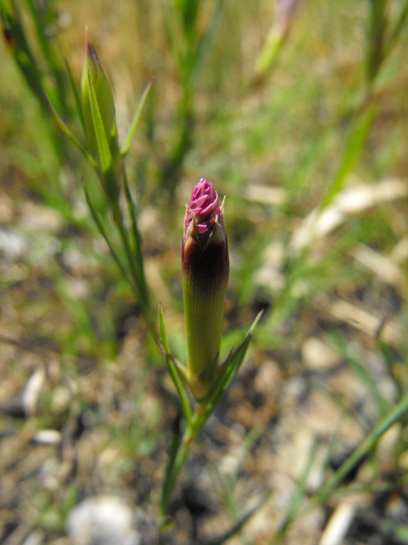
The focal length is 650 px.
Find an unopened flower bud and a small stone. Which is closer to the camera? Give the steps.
Unopened flower bud: pixel (203, 284), depth: about 5.0 cm
Small stone: pixel (319, 355), depth: about 10.5 cm
Depths: 5.0 < 10.5
Closer: unopened flower bud
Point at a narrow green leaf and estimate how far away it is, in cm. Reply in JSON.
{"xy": [174, 368], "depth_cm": 5.8}
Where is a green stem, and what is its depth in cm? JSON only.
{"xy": [180, 460], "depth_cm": 6.4}
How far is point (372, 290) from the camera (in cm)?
11.5
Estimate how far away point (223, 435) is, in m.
0.094
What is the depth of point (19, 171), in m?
0.126
